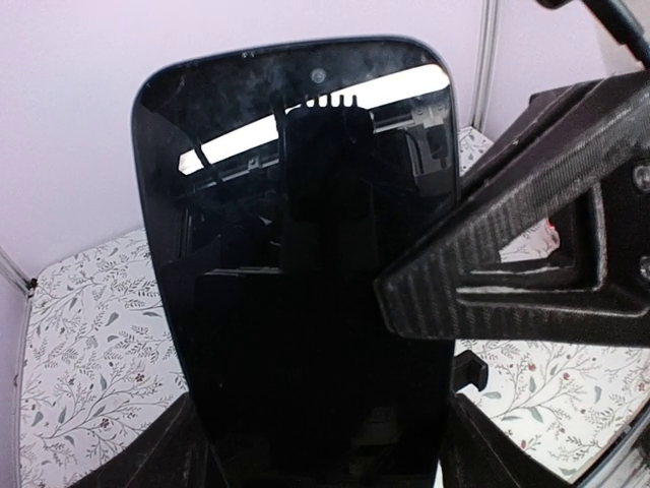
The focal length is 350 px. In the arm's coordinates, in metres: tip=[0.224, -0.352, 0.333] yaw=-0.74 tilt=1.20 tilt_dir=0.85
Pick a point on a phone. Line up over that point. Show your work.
Phone: at (295, 255)
Spot straight below the gripper: (323, 414)
Offset right in the image ≈ -0.003 m
Offset up in the image ≈ 0.021 m
Image right, in the arm's axes = (cos(yaw), sin(yaw)) = (cos(-0.74), sin(-0.74)) = (0.738, -0.674)
Image up, in the arm's axes = (-sin(yaw), cos(yaw)) = (0.674, 0.738)
Move = offset right · image right + offset up · image up = -0.003 · (0.738, -0.674) + 0.021 · (0.674, 0.738) = (0.012, 0.018) m
New position = tip + move = (0.224, -0.352) + (0.012, 0.018) = (0.236, -0.334) m
Distance to move = √(0.012² + 0.018²) = 0.022 m
Already lined up (within 0.02 m)? 0.022 ≥ 0.02, so no
